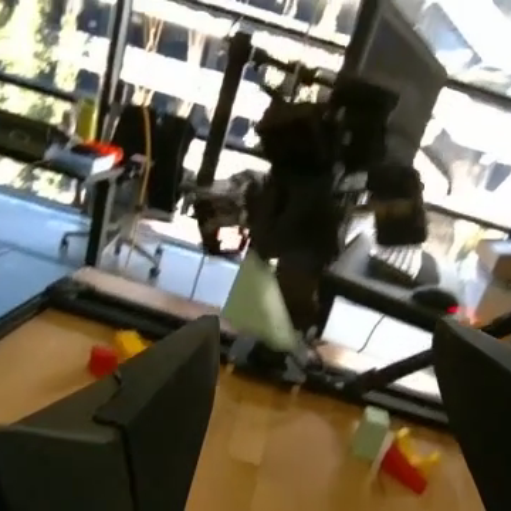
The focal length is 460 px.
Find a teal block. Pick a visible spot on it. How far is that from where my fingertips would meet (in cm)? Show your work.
Where the fingertips would meet: at (323, 340), depth ≈ 11.0 cm
Teal block: at (372, 430), depth ≈ 61.5 cm
Ahead = object depth - fingertip depth = 61.5 - 11.0 = 50.5 cm
Right of the fingertips ≈ 11.3 cm
Down from the fingertips ≈ 21.0 cm
Total distance = √(ahead² + right² + down²) = √(50.5² + 11.3² + 21.0²) = 55.8 cm
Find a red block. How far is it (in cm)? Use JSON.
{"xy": [104, 359], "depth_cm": 62.9}
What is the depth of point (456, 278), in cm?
134.0
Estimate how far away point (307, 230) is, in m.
0.38
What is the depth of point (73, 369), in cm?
62.3
